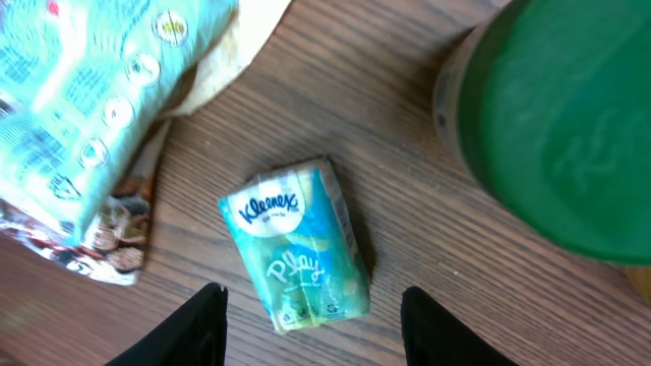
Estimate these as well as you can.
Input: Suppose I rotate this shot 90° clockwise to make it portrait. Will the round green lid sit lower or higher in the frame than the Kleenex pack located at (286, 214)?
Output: lower
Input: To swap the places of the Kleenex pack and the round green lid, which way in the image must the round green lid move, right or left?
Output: left
